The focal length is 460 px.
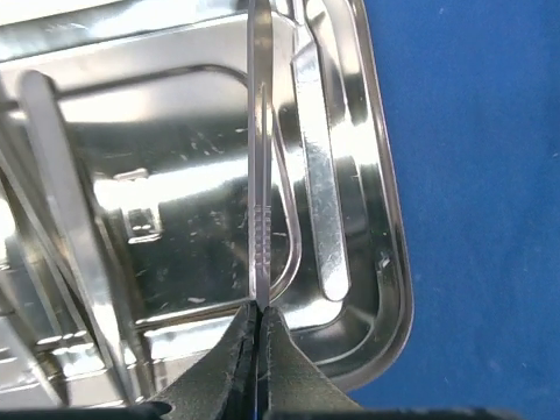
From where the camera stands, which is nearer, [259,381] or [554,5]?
[259,381]

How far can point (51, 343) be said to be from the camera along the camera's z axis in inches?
6.67

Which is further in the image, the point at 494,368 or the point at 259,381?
the point at 494,368

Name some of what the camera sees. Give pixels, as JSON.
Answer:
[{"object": "tweezers", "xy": [261, 186]}]

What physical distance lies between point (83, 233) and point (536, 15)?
183 mm

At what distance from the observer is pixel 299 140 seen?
167 millimetres

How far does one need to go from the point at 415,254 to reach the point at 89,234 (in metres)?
0.121

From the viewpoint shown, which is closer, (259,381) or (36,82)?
(259,381)

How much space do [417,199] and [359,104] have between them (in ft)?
0.135

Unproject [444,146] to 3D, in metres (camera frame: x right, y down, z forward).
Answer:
(0.061, -0.023, 0.167)

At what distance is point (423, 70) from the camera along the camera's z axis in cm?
16.6

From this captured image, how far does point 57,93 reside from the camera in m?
0.165

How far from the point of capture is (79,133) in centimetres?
16.6

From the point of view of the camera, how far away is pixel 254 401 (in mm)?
78

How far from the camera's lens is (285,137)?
0.167 meters

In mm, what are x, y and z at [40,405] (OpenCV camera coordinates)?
(-92, 75, 170)

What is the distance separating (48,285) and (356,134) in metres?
0.127

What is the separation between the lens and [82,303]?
0.553ft
